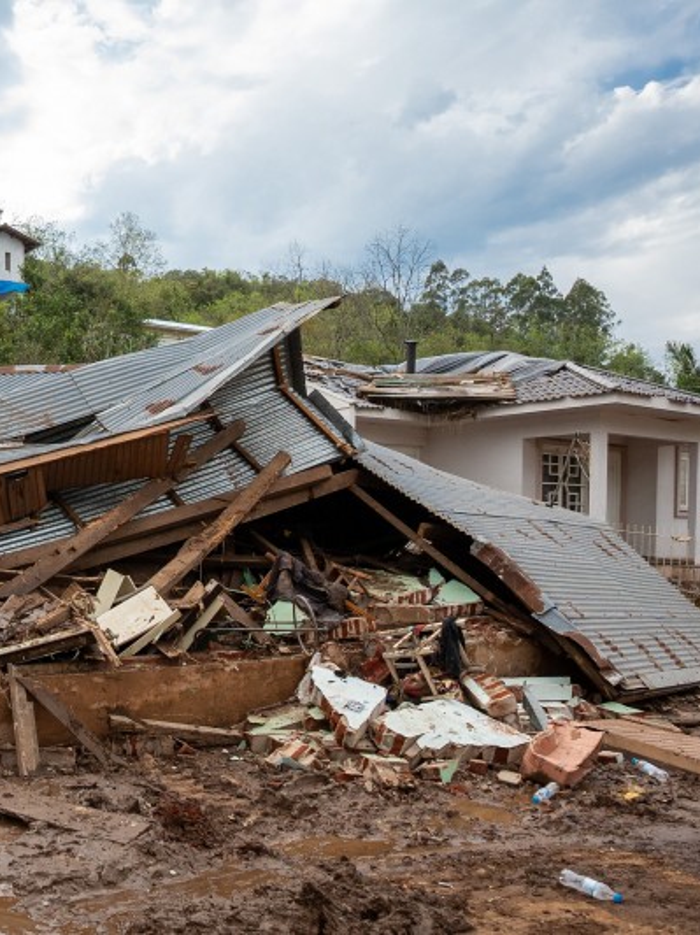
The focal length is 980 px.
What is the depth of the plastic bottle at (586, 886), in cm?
553.1
